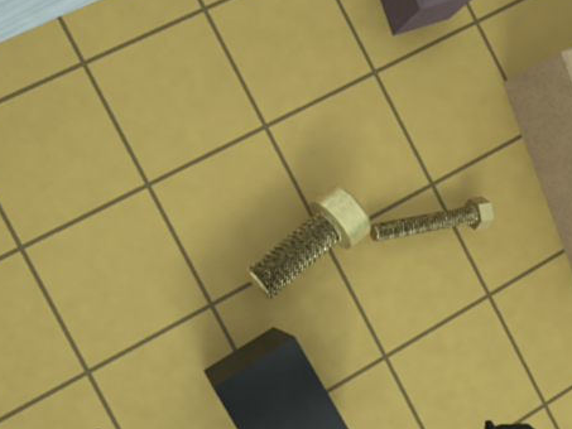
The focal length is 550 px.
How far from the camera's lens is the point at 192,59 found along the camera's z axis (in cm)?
17.8

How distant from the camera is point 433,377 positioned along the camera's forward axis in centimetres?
18.6

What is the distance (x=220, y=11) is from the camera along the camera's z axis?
182 mm

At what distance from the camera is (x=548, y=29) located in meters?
0.21

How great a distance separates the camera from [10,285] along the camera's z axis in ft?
0.52

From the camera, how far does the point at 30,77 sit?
0.17 meters

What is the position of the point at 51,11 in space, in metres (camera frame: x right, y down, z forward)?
(-0.073, -0.062, 0.169)

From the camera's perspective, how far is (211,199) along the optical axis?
174mm

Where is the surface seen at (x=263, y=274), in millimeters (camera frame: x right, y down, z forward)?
(-7, 18, 162)

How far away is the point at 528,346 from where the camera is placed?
0.20 metres

